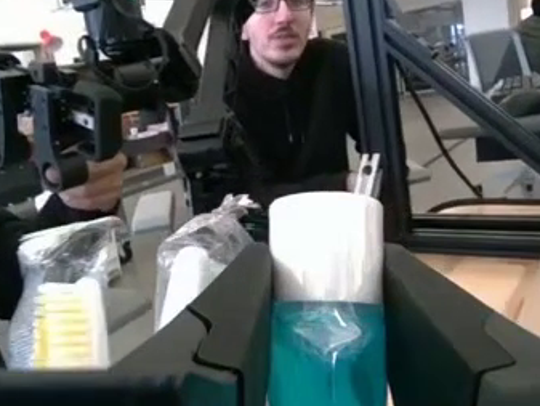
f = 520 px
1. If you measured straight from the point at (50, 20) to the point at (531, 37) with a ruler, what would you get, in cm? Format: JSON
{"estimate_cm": 335.8}
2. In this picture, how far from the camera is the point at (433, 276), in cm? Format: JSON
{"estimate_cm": 8.9}
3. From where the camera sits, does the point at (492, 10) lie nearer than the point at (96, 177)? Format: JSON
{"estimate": false}
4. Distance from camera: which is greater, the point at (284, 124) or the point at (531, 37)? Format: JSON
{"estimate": "point at (531, 37)"}
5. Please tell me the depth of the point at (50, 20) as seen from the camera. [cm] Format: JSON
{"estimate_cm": 392.1}
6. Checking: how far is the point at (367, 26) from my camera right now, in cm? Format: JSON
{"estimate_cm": 49.8}
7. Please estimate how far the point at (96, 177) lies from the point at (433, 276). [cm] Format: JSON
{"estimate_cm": 43.6}
